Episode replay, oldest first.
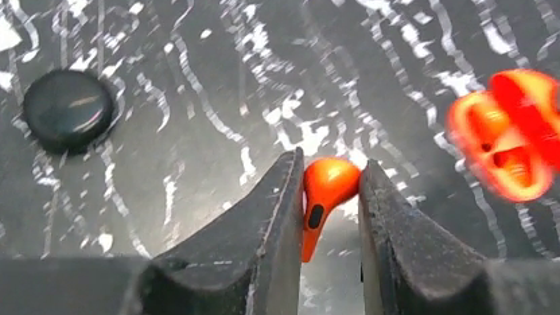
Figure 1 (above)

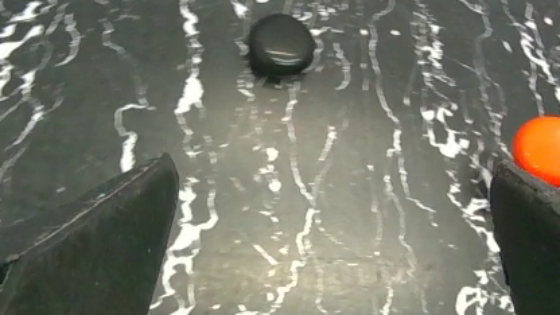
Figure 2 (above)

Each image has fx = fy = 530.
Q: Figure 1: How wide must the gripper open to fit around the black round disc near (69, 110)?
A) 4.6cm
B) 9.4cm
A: A)
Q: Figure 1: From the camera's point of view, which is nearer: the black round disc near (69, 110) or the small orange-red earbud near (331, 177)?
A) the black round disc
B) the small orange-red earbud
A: B)
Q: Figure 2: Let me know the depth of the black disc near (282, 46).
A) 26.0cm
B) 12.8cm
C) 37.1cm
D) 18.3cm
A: C)
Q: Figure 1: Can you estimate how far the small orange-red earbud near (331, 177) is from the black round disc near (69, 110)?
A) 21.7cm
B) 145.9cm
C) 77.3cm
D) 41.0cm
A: A)
